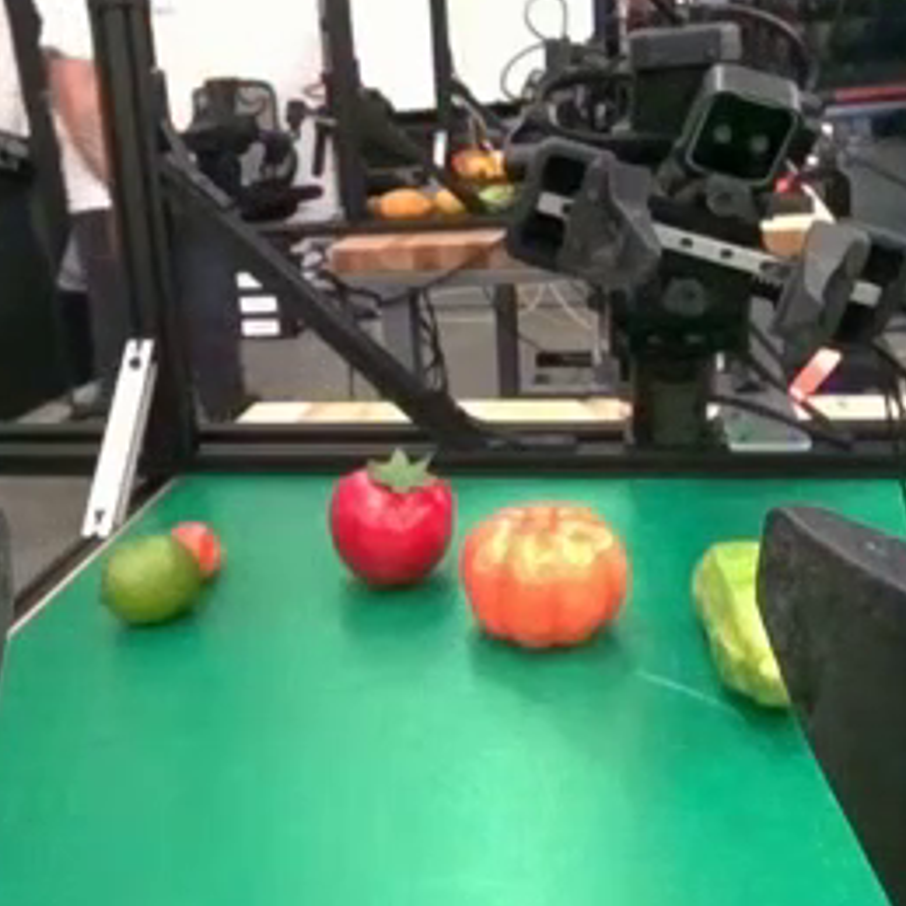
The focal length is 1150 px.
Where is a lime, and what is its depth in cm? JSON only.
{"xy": [152, 575], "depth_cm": 62.1}
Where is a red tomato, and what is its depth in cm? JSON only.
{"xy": [393, 508], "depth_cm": 61.4}
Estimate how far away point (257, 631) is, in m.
0.62
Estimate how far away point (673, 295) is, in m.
0.60
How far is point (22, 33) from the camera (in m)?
3.52
